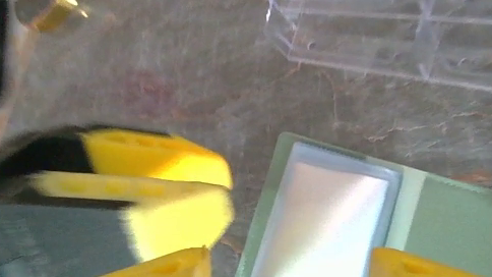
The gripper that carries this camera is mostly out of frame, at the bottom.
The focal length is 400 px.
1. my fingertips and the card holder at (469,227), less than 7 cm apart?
No
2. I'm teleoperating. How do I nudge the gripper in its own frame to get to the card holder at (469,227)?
Right: 8.4 cm; down: 5.6 cm; forward: 7.7 cm
